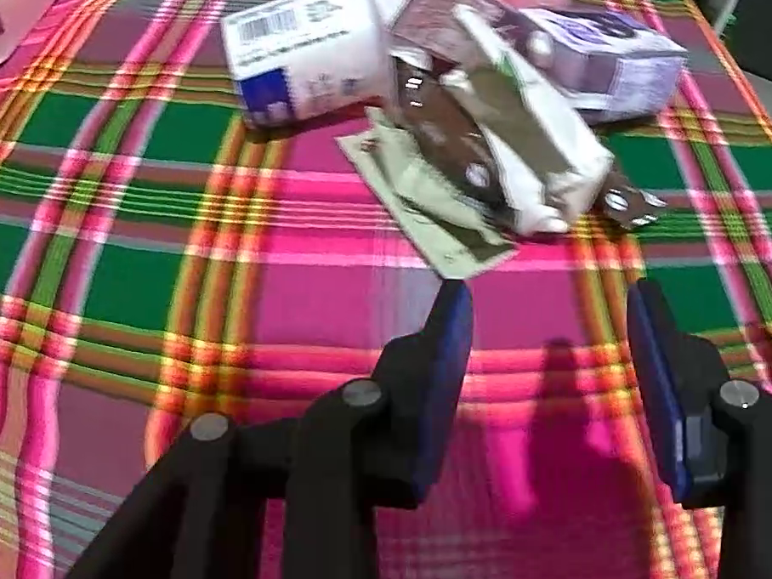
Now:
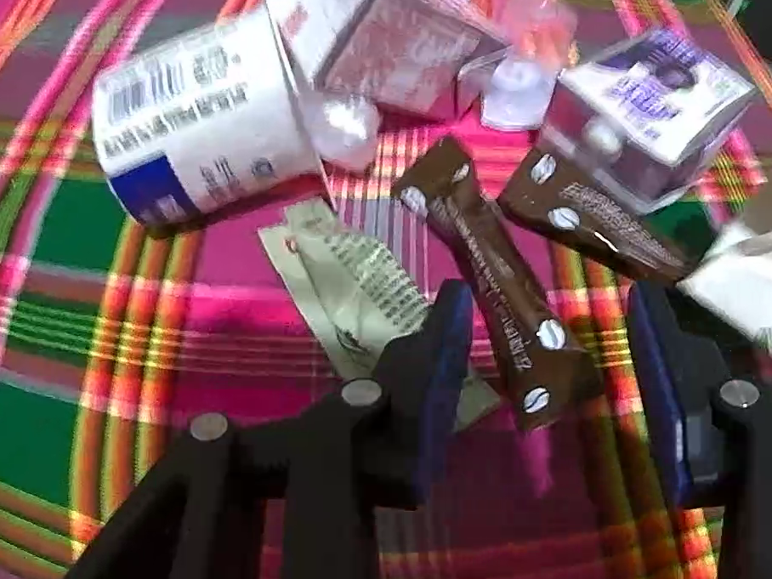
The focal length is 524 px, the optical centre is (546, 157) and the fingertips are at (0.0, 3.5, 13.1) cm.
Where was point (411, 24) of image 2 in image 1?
out of view
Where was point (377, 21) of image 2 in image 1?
out of view
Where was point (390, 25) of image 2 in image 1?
out of view
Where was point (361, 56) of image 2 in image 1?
[422, 15]
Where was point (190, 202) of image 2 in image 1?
[293, 108]
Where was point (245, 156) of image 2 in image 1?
[340, 75]
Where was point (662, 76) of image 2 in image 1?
[604, 28]
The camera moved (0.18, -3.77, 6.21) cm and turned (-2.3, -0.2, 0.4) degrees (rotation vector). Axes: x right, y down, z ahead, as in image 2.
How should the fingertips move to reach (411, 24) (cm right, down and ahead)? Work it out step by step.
In image 1: out of view, so can't triangulate
Depth by eye ≈ 14.4 cm
Right of the camera ≈ -3.9 cm
Down from the camera ≈ -3.9 cm
Offset = (right, down, depth) - fingertips = (-3.9, -3.9, 14.4) - (0.0, 3.5, 13.1) = (-3.9, -7.4, 1.3) cm
Between the fingers? no
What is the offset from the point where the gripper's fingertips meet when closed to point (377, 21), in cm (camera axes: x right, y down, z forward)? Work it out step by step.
In image 1: out of view, so can't triangulate
Depth by eye ≈ 13.5 cm
Right of the camera ≈ -4.6 cm
Down from the camera ≈ -3.7 cm
Offset = (right, down, depth) - fingertips = (-4.6, -3.7, 13.5) - (0.0, 3.5, 13.1) = (-4.6, -7.2, 0.4) cm
Between the fingers? no
